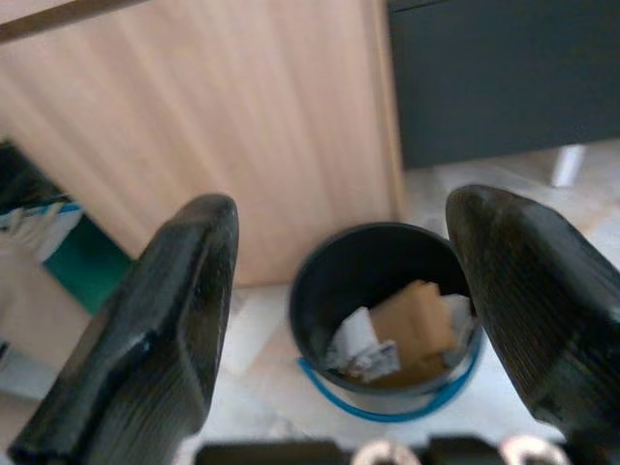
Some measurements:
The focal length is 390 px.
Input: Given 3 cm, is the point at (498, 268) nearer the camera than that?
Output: no
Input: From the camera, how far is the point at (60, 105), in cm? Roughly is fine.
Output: Roughly 55 cm.
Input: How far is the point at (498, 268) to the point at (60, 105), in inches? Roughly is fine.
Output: Roughly 25 in.
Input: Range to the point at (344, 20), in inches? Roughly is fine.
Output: I'd say 17 in.
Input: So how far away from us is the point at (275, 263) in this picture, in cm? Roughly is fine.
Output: Looks like 85 cm.
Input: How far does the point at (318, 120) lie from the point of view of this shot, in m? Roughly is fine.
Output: Looks like 0.55 m.
